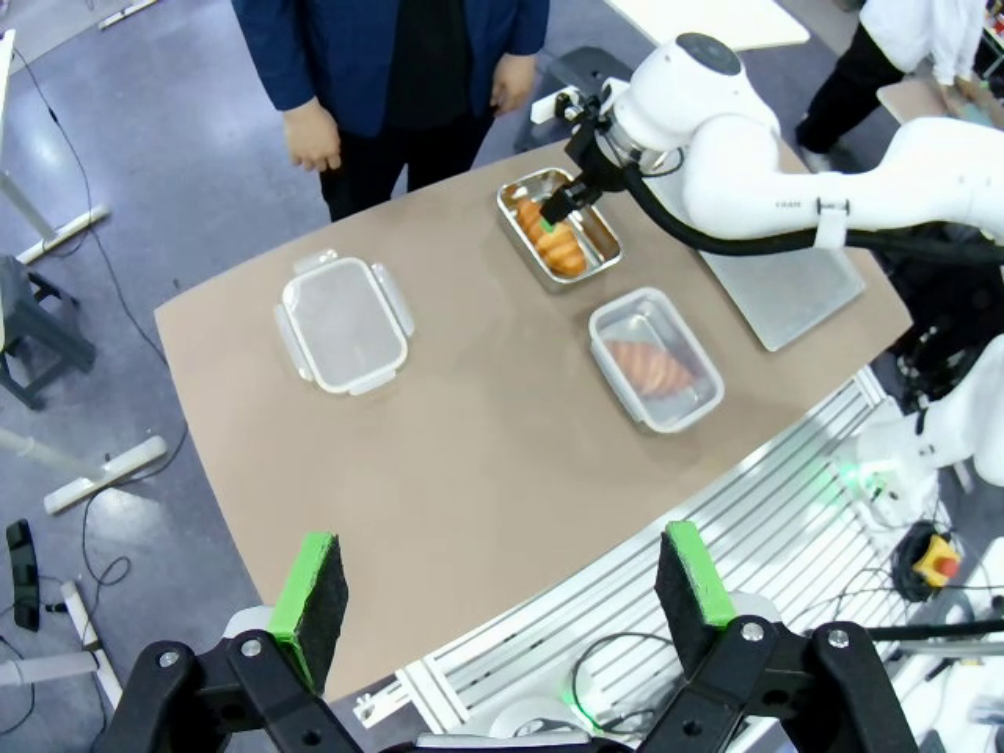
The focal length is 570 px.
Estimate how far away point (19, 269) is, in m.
1.250
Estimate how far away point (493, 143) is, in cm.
202.5
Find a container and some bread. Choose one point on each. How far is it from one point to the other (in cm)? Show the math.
Container: pixel (643, 314), depth ≈ 80.6 cm
Bread: pixel (559, 250), depth ≈ 79.7 cm
Difference across the image ≈ 15.4 cm
Depth difference = 80.6 − 79.7 = 0.9 cm
Distance = √(difference across the image² + depth difference²) = √(15.4² + 0.9²) = 15.4 cm
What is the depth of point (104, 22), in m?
2.128
